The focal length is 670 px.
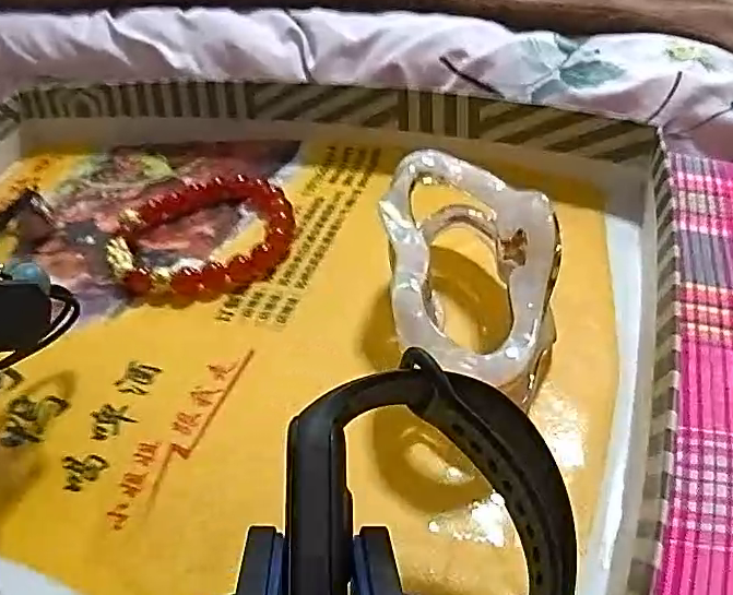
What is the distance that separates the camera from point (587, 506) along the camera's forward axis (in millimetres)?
163

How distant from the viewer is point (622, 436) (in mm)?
178

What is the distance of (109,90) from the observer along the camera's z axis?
12.35 inches

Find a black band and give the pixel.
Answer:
(432, 511)

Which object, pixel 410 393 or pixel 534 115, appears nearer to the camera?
pixel 410 393

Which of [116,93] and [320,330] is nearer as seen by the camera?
[320,330]

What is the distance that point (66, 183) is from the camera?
1.003ft

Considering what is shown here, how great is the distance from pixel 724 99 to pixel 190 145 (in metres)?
0.387

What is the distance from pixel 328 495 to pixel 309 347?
0.310 feet

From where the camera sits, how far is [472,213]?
0.202 metres

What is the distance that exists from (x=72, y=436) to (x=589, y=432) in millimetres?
153

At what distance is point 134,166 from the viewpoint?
308mm

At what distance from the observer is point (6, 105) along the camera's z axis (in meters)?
0.323

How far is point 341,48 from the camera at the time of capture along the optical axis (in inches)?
21.55

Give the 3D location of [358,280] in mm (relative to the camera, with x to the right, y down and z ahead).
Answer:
(-3, -6, 230)

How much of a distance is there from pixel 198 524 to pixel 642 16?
1.908 feet

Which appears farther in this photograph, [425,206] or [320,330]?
[425,206]

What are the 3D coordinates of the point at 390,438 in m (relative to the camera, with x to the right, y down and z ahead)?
(0.007, 0.038, 0.182)
